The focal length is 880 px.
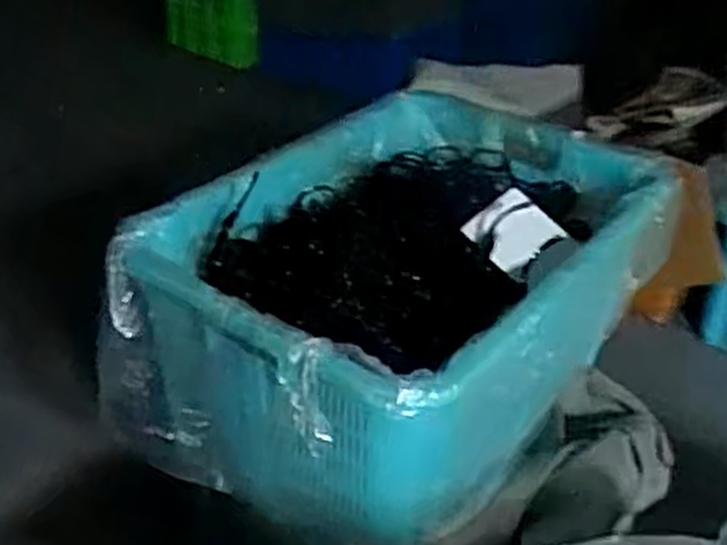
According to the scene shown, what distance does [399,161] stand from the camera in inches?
49.14

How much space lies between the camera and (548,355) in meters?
0.968

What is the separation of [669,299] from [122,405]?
4.276 ft

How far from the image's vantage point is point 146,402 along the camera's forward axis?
1.010 metres

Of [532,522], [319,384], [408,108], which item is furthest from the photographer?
[408,108]

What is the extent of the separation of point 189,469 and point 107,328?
0.668 feet

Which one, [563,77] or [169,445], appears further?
[563,77]

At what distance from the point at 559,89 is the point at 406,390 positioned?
6.204ft

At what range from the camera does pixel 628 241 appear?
1.050 meters

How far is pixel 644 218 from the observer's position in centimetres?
108.1

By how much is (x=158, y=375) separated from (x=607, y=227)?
578mm

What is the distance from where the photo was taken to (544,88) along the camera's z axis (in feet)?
8.118

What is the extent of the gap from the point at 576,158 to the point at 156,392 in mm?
673

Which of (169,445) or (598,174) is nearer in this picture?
(169,445)

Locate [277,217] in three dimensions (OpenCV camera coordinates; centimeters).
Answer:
(-11.4, -7.2, 114.1)

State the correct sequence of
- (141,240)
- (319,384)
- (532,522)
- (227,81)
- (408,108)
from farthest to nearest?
(227,81)
(408,108)
(532,522)
(141,240)
(319,384)

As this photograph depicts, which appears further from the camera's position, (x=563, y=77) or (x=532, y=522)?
(x=563, y=77)

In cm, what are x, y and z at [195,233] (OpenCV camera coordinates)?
(-20.7, -4.8, 106.7)

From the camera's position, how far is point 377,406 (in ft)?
2.740

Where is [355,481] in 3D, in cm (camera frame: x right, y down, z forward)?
(-0.9, 22.8, 96.0)

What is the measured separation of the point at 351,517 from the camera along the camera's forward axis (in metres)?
0.984

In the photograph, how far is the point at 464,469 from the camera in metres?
0.939

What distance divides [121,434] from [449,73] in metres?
1.773
